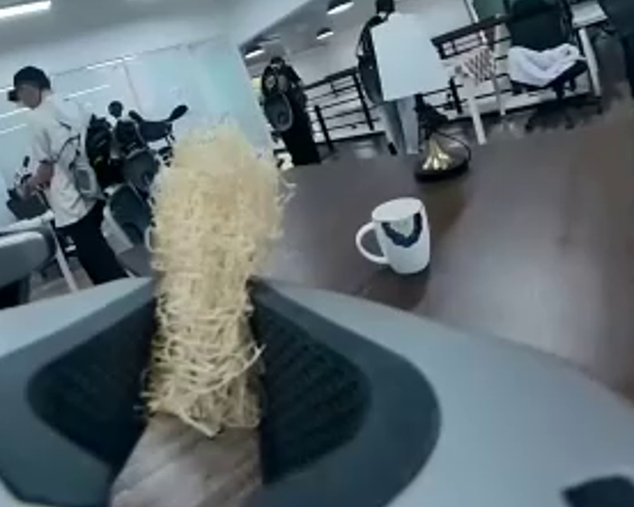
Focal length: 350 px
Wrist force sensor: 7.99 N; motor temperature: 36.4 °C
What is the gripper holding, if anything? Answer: A bundle of pale, shredded strands
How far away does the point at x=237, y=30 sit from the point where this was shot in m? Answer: It's 4.89 m away.
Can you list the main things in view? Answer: Gripper, pale stringy bundle, mug, table, people, office chair, motorbike or scooter
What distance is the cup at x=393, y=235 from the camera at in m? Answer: It's roughly 0.55 m from the lens.
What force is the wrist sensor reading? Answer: The wrist force sensor is reading 7.99 N.
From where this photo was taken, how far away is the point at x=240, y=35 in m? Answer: Roughly 4.91 m from the viewpoint.
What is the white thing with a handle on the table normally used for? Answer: Drinking hot drinks
